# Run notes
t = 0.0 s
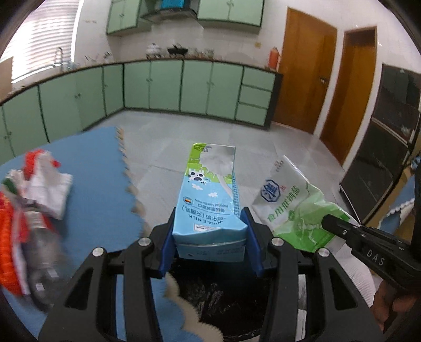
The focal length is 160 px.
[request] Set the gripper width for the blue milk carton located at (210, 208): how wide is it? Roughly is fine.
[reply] Around 2 inches across.
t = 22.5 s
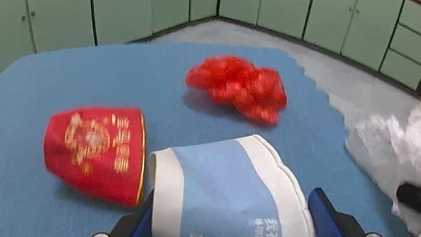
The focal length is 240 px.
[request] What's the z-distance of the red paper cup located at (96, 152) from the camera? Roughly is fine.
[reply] Somewhere near 6 inches.
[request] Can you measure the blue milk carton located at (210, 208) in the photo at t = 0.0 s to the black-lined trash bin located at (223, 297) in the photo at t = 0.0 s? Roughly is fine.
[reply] Straight line: 20 inches.
